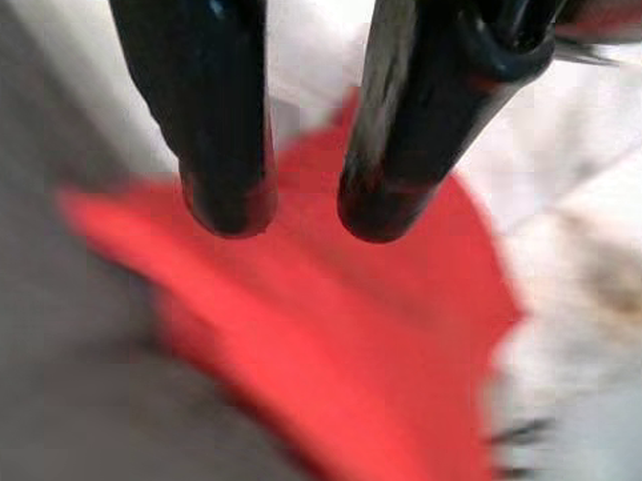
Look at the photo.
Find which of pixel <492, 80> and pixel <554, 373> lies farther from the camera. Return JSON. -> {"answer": "pixel <554, 373>"}
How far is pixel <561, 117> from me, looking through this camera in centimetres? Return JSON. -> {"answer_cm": 71.8}
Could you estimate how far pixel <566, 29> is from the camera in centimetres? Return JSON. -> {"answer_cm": 7.0}
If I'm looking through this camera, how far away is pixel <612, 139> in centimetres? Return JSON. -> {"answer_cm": 74.1}
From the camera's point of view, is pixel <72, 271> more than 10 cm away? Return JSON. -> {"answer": true}
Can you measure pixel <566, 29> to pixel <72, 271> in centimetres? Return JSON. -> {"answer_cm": 24.0}
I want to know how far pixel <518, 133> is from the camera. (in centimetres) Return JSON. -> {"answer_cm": 70.8}
